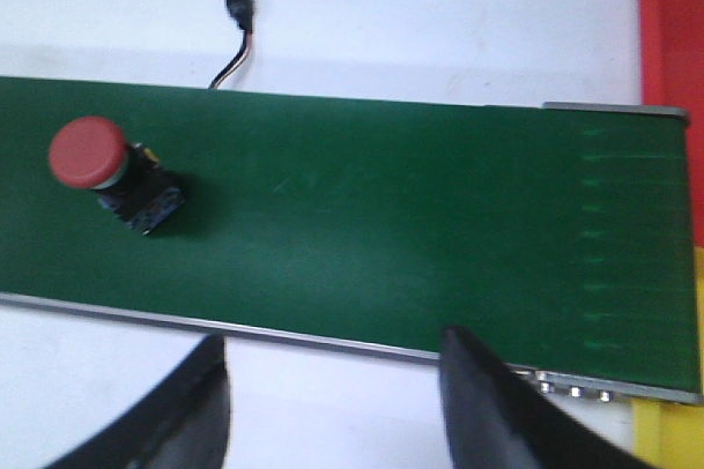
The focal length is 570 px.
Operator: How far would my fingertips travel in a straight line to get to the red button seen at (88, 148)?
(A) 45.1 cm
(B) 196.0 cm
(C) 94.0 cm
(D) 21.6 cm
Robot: (D)
